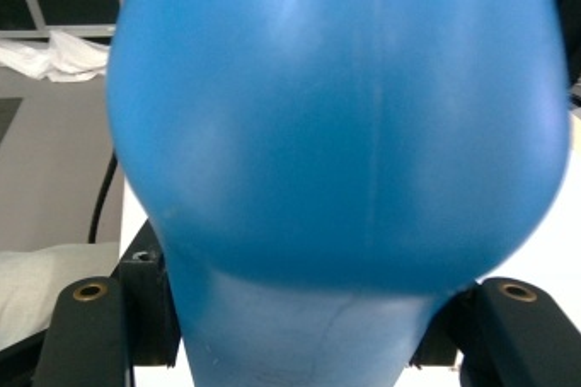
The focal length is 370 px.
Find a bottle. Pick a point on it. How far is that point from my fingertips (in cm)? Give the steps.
Where the fingertips would meet: pixel (274, 225), depth ≈ 11.2 cm
Bottle: pixel (336, 171), depth ≈ 4.1 cm
Ahead = object depth − fingertip depth = 4.1 − 11.2 = -7.1 cm
Right of the fingertips ≈ 0.1 cm
Down from the fingertips ≈ -1.0 cm
Distance = √(ahead² + right² + down²) = √((-7.1)² + 0.1² + (-1.0)²) = 7.2 cm
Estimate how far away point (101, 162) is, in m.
1.365
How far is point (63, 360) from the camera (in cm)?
5.3
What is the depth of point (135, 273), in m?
0.076
